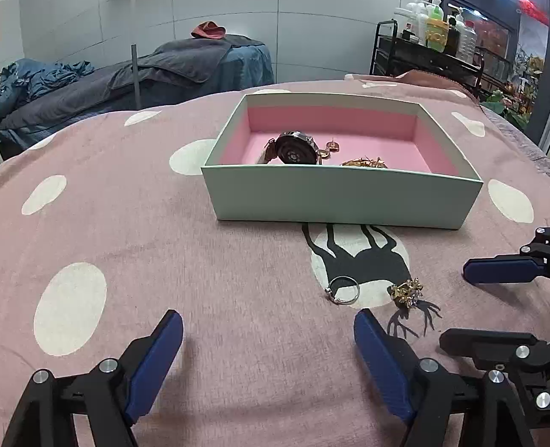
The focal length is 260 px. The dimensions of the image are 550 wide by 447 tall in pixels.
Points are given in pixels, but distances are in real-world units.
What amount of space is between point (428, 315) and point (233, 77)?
857 mm

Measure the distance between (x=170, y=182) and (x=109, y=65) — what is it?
5.932ft

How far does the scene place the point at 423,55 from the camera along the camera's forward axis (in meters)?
0.638

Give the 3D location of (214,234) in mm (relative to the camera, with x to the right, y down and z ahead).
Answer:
(-42, 8, 179)

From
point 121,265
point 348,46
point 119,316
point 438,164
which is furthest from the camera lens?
point 348,46

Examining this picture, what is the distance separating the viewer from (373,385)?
104mm

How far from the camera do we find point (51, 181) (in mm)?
236

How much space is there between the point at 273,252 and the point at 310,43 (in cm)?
134.4

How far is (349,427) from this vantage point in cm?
8.8

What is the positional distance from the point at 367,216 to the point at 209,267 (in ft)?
0.374

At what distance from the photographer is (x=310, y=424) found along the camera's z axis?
9.1 cm

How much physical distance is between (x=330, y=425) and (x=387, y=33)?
54.85 inches

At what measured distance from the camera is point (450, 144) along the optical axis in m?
0.183

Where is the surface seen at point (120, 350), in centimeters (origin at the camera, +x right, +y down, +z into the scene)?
(-8.3, 6.7, 11.1)

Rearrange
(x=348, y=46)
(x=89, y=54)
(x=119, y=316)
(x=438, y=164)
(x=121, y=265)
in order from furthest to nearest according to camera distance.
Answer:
(x=89, y=54) > (x=348, y=46) > (x=438, y=164) > (x=121, y=265) > (x=119, y=316)

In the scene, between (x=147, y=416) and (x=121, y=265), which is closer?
(x=147, y=416)

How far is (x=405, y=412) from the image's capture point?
2.13 inches

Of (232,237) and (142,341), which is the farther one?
(232,237)

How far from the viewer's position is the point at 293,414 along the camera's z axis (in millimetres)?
95

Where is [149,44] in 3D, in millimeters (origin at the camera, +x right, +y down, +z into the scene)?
(-750, -1113, 1191)

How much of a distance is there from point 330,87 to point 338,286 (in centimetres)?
38.7

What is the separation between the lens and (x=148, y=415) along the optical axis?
0.087 meters

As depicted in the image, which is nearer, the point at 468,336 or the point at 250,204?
the point at 468,336
